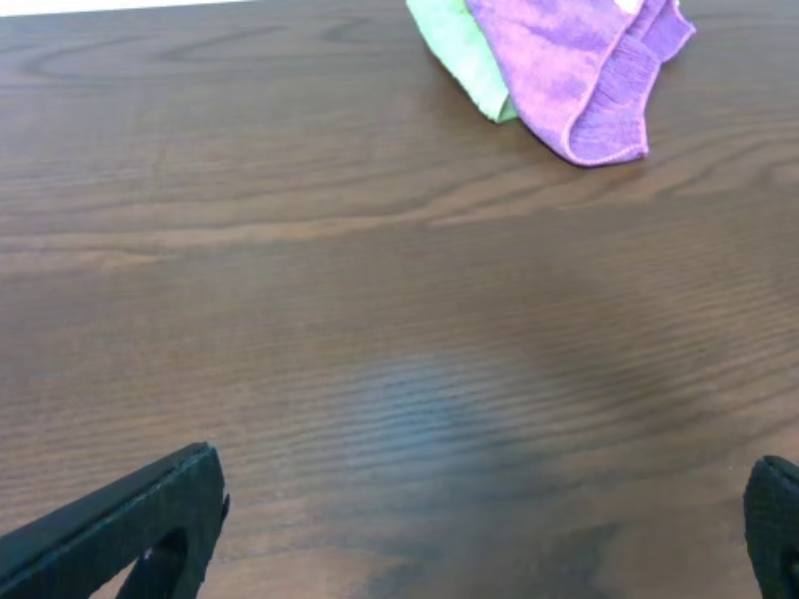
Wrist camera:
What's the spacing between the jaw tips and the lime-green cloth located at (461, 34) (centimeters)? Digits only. 36.0
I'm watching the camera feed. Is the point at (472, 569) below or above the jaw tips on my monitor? below
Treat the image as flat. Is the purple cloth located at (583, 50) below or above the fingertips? above
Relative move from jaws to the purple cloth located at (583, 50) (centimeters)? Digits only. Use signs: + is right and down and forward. 6.6, -7.2, 32.4
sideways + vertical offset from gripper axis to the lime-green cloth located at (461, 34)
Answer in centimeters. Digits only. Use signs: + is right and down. -1.6, -8.2
